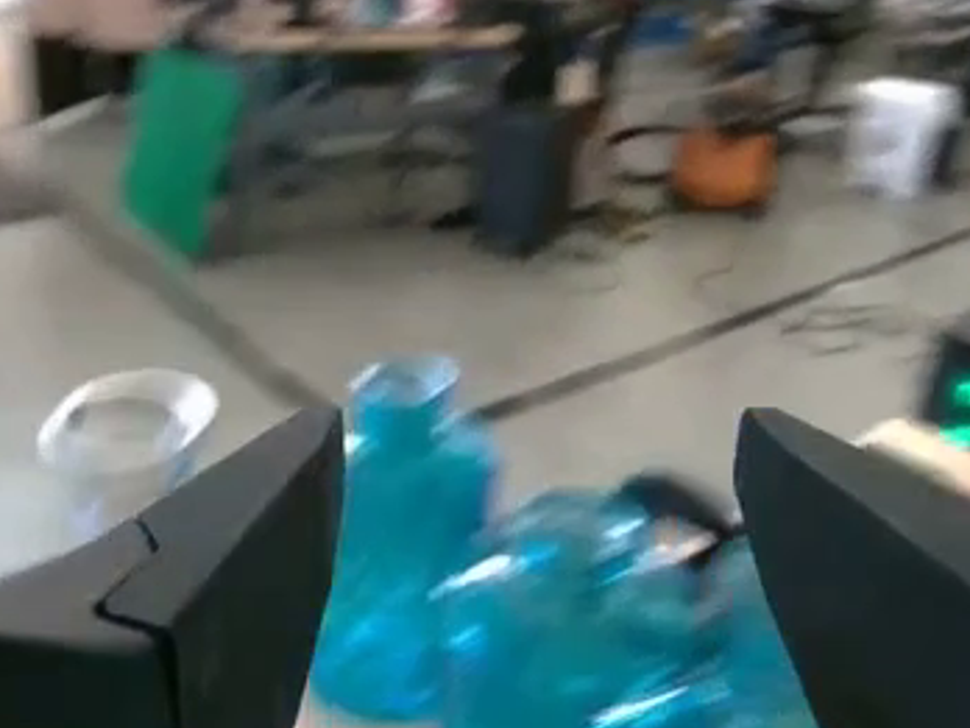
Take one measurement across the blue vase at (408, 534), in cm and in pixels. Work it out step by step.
Real span ≈ 11.3 cm
Edge pixels: (381, 718), (434, 359)
Span in the image = √((434 − 381)² + (718 − 359)²) = 363 px
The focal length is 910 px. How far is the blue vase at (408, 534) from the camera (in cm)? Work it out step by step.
Distance from the camera = focal length × real span ÷ span in the image = 910 × 11.3 ÷ 363 = 28.3 cm
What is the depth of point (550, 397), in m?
2.684
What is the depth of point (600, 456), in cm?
240.1
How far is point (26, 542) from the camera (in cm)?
184.7
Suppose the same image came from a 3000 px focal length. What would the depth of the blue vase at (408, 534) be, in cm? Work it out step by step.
Distance from the camera = focal length × real span ÷ span in the image = 3000 × 11.3 ÷ 363 = 93.4 cm
